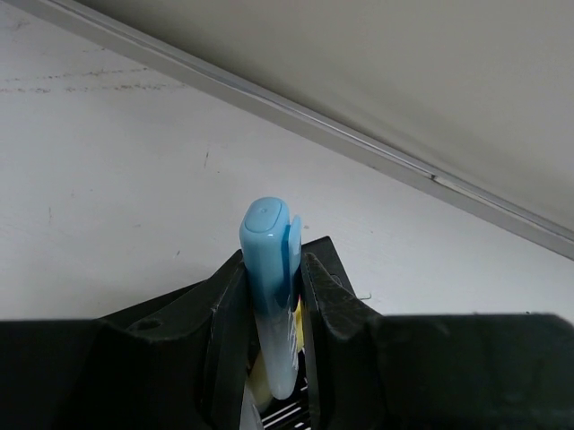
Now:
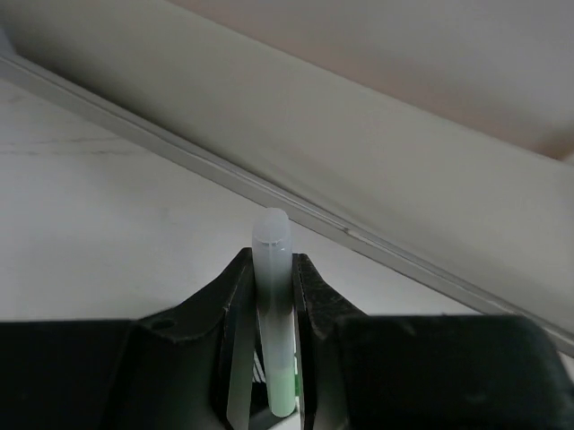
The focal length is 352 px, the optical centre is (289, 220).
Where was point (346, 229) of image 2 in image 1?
[434, 176]
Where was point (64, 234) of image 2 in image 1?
[87, 188]
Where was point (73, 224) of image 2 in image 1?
[97, 175]
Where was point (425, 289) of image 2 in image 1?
[536, 248]
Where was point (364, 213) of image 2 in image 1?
[457, 153]
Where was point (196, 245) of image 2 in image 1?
[249, 198]
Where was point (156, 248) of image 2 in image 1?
[200, 203]
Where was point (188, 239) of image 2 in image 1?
[238, 191]
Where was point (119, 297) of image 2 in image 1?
[158, 264]
